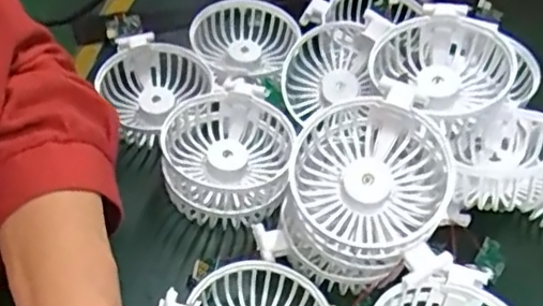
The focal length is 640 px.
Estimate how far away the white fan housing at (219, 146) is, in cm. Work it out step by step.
Edges: (236, 80), (236, 228)
True span ~ 10.3 cm
Span in pixels = 228 - 80 = 148 px
Depth = focal length * true span / span in pixels = 640 * 10.3 / 148 = 44.5 cm
